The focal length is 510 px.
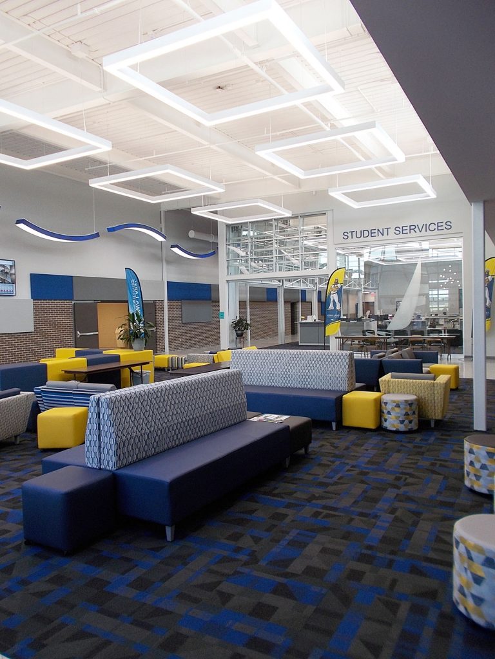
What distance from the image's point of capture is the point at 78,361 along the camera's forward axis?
933cm

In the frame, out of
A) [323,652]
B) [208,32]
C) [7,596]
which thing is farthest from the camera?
[208,32]

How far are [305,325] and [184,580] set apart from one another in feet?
57.8

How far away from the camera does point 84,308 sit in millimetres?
15156

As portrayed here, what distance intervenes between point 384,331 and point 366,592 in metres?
13.4

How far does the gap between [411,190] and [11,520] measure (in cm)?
1378

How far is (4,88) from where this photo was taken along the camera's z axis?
8.88 metres

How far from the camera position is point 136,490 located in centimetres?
365

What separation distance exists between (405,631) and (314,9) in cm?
706

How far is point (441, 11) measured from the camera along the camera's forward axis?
6.81ft

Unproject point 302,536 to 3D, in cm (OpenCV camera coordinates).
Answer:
(39, 146, 359)

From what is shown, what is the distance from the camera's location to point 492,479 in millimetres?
4152

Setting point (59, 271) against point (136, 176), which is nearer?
point (136, 176)

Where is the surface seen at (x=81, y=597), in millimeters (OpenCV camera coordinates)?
(-947, 1532, 2898)

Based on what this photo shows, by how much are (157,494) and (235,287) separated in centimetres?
1534

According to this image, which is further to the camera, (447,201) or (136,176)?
(447,201)

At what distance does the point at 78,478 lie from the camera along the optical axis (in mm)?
3619

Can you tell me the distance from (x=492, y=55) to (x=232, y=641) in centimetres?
316

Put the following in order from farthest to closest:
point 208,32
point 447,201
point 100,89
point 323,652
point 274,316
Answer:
point 274,316 > point 447,201 > point 100,89 > point 208,32 > point 323,652

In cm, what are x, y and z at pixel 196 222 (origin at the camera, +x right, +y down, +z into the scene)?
(-206, -432, 2045)

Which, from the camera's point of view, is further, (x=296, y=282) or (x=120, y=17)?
(x=296, y=282)

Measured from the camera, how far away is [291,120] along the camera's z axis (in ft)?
34.4

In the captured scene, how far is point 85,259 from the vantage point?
49.8 ft
